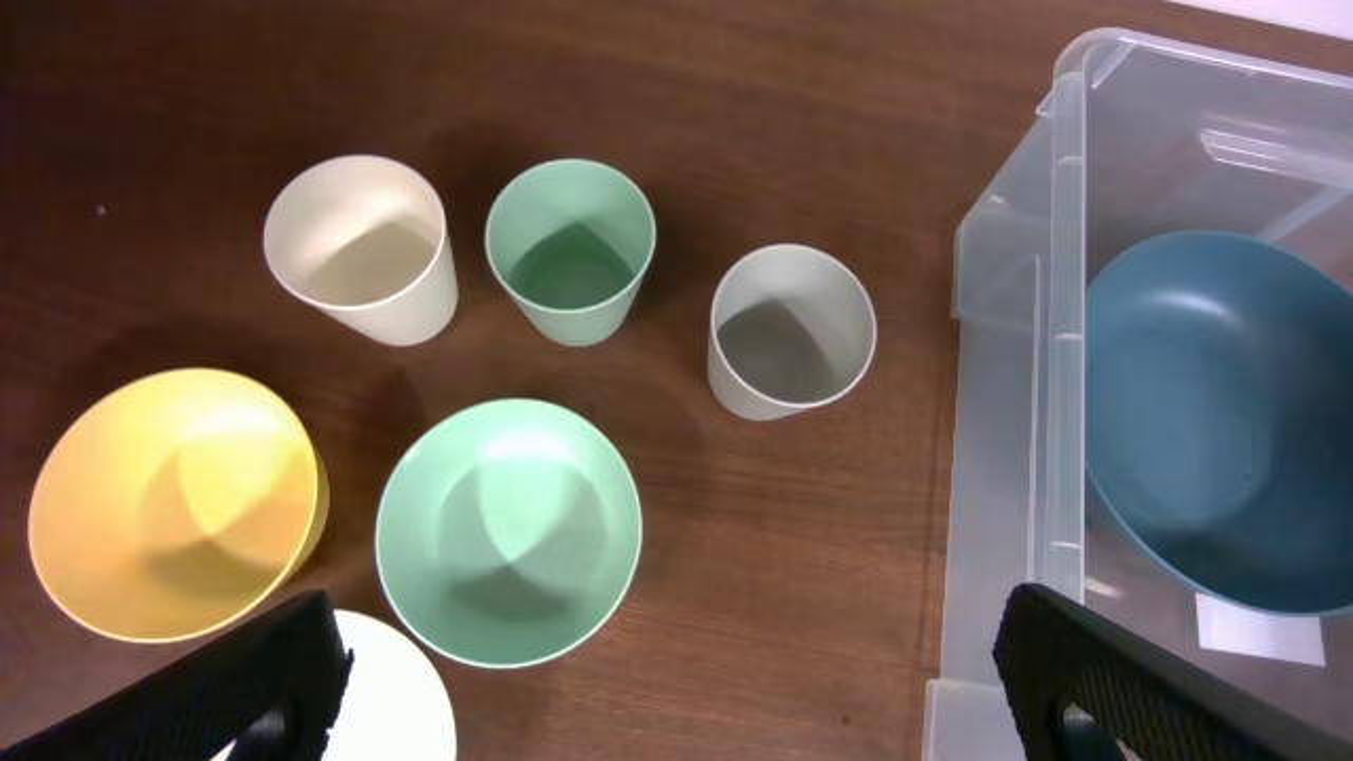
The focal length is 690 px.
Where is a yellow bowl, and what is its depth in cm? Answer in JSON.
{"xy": [172, 502], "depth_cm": 34.3}
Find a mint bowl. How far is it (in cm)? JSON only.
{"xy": [508, 527], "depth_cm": 35.6}
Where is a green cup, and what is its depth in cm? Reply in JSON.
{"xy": [565, 250], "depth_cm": 38.6}
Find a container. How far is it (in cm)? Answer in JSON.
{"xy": [994, 423], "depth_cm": 34.0}
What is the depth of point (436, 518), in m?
0.35
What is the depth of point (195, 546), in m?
0.34
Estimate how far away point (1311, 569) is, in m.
0.34
